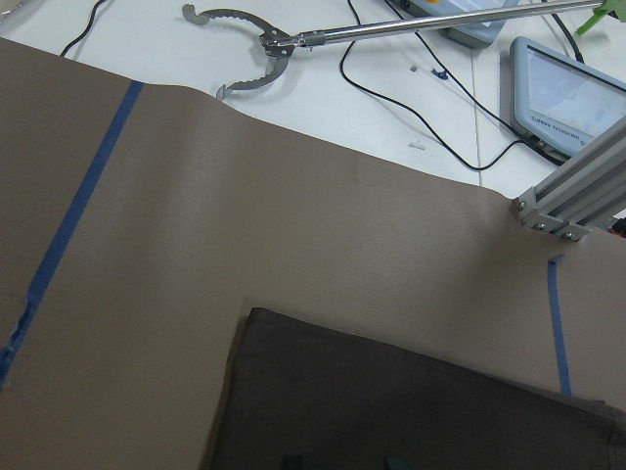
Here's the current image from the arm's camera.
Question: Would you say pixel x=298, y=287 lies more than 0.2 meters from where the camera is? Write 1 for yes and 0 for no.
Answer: 1

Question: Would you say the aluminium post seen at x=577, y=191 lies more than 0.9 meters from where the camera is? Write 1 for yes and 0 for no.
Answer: 0

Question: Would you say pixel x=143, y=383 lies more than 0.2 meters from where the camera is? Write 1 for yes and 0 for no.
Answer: 1

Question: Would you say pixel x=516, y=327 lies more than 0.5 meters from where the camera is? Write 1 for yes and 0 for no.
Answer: 0

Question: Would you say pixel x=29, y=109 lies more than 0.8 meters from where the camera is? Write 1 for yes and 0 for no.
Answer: 0

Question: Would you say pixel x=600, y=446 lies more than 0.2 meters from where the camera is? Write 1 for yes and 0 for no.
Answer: 1

